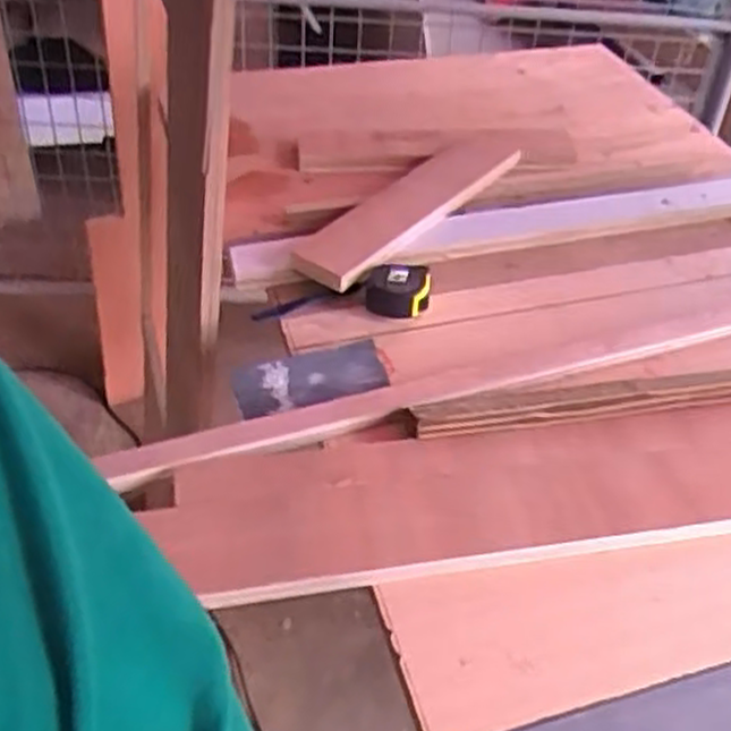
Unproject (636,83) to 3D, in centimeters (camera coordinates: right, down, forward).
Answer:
(40.9, -42.5, 130.7)

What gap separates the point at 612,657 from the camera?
2.110 feet

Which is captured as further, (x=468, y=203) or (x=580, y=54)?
(x=580, y=54)

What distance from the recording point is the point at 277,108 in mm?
1223

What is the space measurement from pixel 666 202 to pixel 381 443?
0.520 meters

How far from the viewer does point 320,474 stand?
730 millimetres

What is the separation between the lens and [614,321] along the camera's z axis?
0.884m

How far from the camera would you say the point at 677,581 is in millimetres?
687

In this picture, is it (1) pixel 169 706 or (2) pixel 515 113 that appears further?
(2) pixel 515 113

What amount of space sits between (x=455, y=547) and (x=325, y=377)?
21.3 centimetres

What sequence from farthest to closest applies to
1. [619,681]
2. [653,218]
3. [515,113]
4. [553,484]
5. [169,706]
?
[515,113]
[653,218]
[553,484]
[619,681]
[169,706]

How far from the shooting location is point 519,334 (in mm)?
870

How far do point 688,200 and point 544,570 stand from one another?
558 mm

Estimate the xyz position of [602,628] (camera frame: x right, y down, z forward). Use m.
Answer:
(0.172, 0.189, 0.659)

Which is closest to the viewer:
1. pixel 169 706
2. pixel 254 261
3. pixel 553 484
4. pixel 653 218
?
pixel 169 706

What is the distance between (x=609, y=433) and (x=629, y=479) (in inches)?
2.02

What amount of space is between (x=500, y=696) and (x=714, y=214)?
2.198 feet

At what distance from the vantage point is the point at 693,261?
98.9 cm

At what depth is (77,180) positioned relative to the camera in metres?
1.784

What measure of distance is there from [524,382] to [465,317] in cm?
12.5

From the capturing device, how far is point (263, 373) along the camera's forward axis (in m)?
0.808

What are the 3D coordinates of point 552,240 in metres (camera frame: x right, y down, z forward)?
(0.210, -0.140, 0.990)

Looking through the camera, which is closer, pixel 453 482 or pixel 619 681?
pixel 619 681
